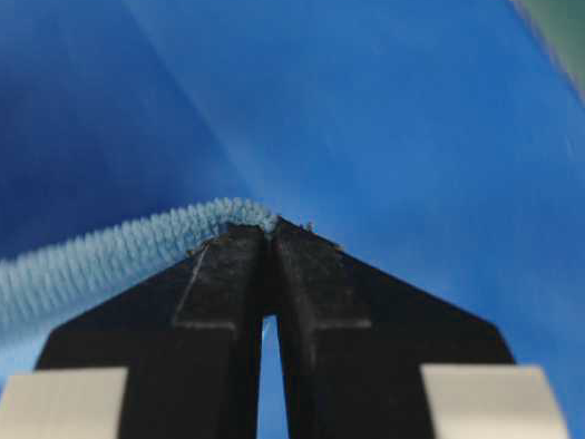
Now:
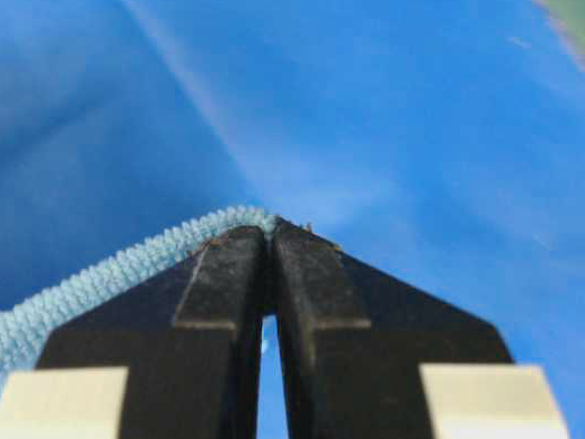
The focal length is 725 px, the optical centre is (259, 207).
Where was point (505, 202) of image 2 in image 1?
[570, 305]
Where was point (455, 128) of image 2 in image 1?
[521, 233]
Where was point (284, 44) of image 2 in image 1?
[359, 153]
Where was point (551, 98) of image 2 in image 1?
out of view
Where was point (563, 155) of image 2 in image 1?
out of view
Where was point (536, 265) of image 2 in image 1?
out of view
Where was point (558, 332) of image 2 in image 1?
out of view
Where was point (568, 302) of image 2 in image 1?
out of view
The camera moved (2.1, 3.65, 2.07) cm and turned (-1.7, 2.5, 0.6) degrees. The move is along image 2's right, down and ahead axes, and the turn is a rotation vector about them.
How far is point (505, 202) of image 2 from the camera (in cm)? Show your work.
Match in image 1: (570, 305)
Lens distortion: small
With the camera's turn undone = (570, 305) rotated by (1.7, -2.5, -0.6) degrees = (533, 279)
Parallax in y = 279 - 202 = 77 px
Pixels from centre = 279 - 207 = 72 px
Depth = (focal length * move down - pixels from centre * move ahead) / parallax = (725 * 3.65 - 72 * 2.07) / 77 = (2646.25 - 149.04) / 77 = 2497.21 / 77 = 32.4 cm
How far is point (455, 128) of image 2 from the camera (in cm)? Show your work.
Match in image 1: (521, 233)
Lens distortion: small
With the camera's turn undone = (521, 233) rotated by (1.7, -2.5, -0.6) degrees = (486, 209)
Parallax in y = 209 - 128 = 81 px
Pixels from centre = 209 - 207 = 2 px
Depth = (focal length * move down - pixels from centre * move ahead) / parallax = (725 * 3.65 - 2 * 2.07) / 81 = (2646.25 - 4.14) / 81 = 2642.11 / 81 = 32.6 cm
